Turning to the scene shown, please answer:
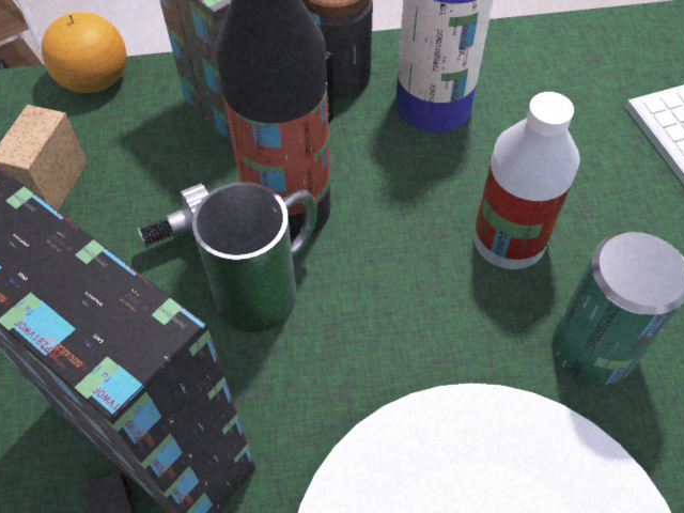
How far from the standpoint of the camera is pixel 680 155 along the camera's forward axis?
0.68 meters

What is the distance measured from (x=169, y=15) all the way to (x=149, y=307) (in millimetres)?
372

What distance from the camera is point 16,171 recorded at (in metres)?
0.62

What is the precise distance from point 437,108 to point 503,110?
0.273 ft

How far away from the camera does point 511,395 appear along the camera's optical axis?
1.816 ft

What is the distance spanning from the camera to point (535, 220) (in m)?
0.57

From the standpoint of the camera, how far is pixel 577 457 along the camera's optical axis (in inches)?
20.92

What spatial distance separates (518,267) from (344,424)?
0.20m

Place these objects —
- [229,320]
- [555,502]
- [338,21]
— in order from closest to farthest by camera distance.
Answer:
[555,502] → [229,320] → [338,21]

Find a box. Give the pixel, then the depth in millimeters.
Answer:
(92,340), 347 millimeters

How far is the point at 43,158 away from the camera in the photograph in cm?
62.7

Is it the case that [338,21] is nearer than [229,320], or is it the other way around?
[229,320]

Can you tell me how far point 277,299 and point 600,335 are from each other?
23.8 centimetres

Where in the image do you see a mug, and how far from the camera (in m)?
[247,229], 0.592 m

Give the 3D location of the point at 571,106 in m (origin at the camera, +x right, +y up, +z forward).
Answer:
(0.160, 0.105, 0.515)

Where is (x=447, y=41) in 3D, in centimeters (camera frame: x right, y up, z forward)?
(8.9, 18.1, 62.4)

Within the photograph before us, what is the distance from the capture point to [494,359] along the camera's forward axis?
0.59 meters

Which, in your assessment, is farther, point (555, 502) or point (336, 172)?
point (336, 172)

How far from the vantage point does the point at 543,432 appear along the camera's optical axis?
54.1 cm
